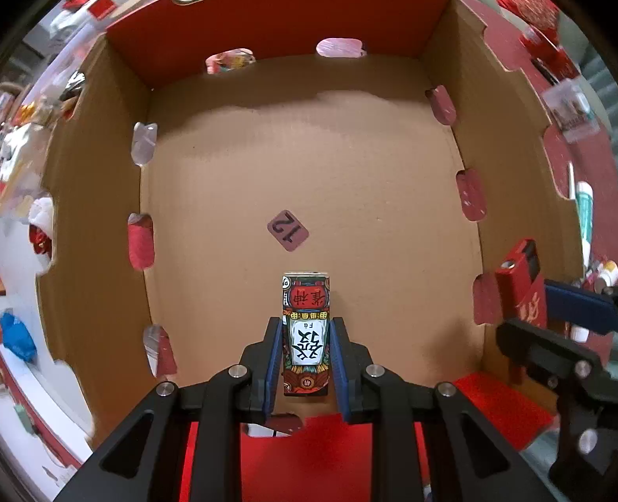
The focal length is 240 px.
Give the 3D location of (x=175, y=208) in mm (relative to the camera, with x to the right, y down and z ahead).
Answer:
(-93, -31, 149)

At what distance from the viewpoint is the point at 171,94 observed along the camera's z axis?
15.3 cm

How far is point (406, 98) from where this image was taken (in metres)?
0.16

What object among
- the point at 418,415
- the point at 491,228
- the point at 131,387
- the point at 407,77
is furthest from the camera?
the point at 407,77

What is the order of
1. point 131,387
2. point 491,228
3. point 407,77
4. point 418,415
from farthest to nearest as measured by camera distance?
1. point 407,77
2. point 491,228
3. point 131,387
4. point 418,415

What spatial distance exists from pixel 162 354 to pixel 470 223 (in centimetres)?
25.1

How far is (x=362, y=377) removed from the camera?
0.246 feet

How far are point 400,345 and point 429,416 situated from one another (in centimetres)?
9.2

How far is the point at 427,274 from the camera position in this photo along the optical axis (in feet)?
0.49

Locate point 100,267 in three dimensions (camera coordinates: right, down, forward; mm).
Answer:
(-129, 8, 108)

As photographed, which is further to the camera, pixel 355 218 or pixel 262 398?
pixel 355 218

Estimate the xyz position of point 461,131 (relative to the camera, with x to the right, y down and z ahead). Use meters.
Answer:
(0.122, -0.098, 0.149)

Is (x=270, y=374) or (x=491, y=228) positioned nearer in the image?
(x=270, y=374)

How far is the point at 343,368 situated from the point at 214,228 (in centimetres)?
11.6

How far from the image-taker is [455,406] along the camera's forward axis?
0.179 feet

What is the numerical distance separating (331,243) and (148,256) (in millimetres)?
129

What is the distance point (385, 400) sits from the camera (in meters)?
0.06

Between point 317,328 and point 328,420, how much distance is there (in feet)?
0.28

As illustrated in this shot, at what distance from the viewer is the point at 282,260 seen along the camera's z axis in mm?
148

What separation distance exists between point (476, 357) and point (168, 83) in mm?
358

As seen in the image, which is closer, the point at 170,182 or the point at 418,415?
the point at 418,415

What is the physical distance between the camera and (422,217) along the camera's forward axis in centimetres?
15.3

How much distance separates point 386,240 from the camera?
0.495 ft
